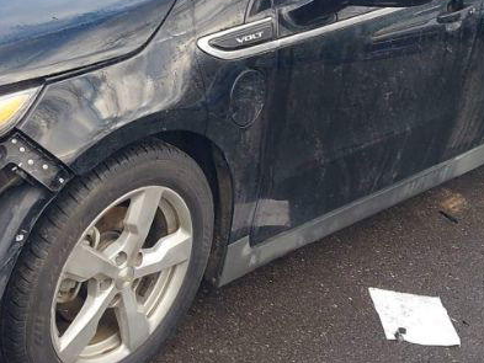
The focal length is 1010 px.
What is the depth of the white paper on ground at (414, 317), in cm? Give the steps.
Edges: (368, 289), (459, 345)
Real size ≈ 39.6 cm
Size in the image = √((459 - 368)² + (345 - 289)²) = 107 px
Depth = focal length × real size / size in the image = 1010 × 39.6 / 107 = 373.8 cm
